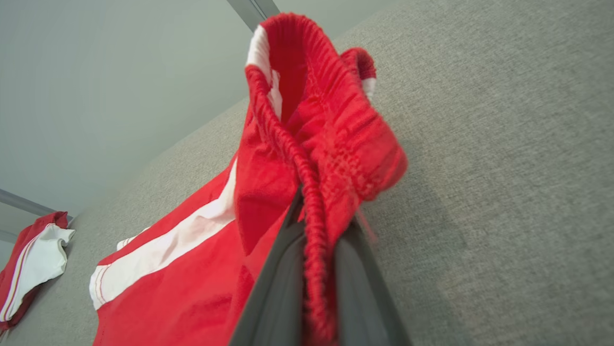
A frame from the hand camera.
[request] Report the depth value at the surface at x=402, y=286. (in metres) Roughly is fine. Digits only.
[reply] 0.12
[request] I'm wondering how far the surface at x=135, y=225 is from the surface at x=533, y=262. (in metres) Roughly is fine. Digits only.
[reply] 0.34
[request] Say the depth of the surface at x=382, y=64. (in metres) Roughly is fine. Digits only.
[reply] 0.21
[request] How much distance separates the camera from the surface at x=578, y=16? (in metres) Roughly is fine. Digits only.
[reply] 0.14
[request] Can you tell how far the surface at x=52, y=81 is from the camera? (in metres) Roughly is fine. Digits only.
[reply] 0.53
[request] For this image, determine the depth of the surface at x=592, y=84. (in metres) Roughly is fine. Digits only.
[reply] 0.12
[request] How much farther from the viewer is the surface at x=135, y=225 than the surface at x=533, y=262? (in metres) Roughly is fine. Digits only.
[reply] 0.19
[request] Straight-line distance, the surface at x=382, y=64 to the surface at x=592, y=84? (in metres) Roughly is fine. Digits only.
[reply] 0.13
